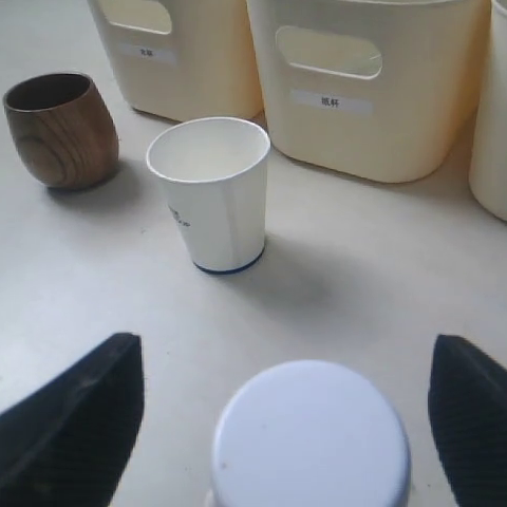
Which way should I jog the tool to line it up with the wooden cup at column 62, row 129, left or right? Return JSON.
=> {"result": "left"}
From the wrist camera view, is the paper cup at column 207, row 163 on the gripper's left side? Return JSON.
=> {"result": true}
